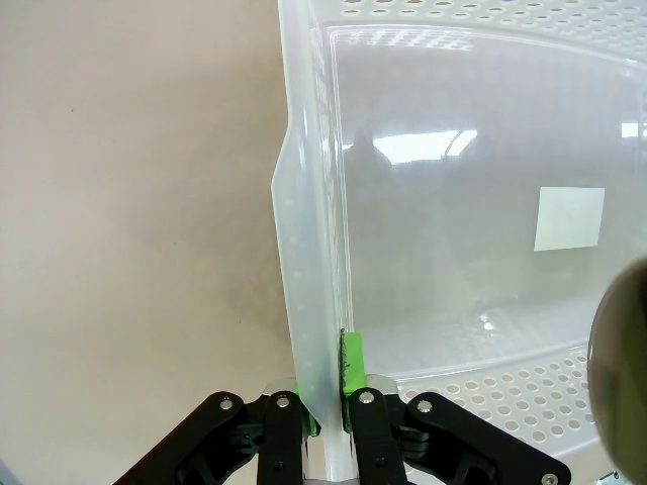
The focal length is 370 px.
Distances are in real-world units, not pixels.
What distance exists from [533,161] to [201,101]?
15.6 cm

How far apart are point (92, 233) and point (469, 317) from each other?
20.4cm

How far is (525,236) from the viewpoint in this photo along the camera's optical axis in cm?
16.6

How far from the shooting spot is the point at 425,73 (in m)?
0.140

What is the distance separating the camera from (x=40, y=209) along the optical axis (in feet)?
0.525

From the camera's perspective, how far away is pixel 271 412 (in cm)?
9.4

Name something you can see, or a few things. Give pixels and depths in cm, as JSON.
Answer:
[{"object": "white sticker", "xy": [569, 219], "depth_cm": 16.3}]

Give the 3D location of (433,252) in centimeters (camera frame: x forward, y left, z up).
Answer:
(16.7, -5.2, -0.2)

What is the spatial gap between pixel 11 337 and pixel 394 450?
0.268 m

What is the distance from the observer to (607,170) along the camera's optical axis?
154mm

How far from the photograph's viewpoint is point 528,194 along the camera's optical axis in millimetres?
159

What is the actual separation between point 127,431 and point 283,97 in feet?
0.797

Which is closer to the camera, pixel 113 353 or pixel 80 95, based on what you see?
pixel 80 95

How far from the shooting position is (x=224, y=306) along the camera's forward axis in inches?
7.10

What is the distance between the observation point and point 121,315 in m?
0.183

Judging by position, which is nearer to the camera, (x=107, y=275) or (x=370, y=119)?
(x=370, y=119)

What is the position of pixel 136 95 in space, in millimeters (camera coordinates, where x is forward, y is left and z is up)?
(143, 85, 70)

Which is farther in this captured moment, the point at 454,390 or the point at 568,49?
the point at 454,390
